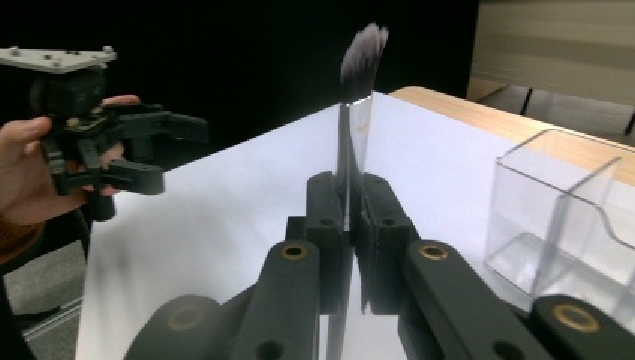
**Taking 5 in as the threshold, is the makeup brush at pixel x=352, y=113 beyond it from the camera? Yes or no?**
no

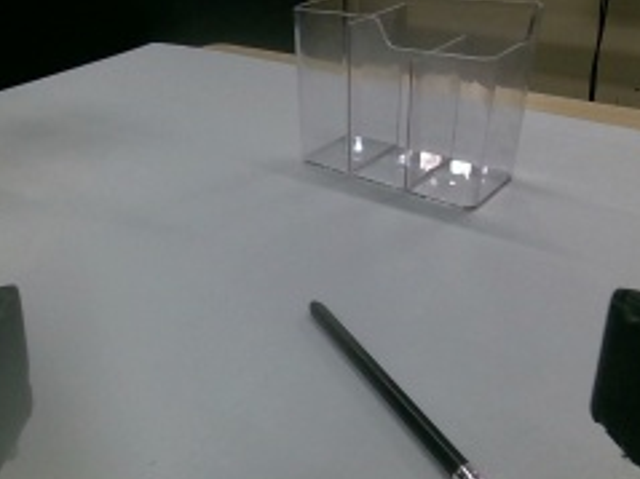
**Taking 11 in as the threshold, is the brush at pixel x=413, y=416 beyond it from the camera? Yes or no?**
no

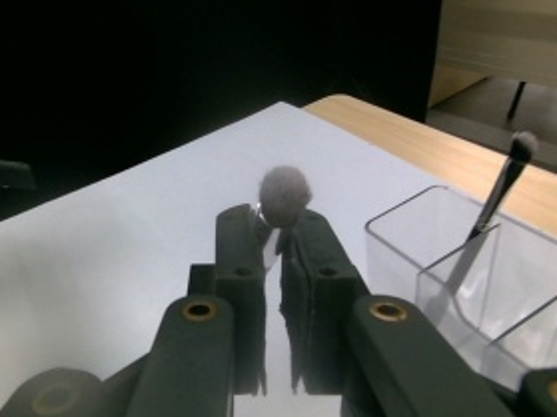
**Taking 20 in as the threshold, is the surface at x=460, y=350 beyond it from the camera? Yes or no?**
no

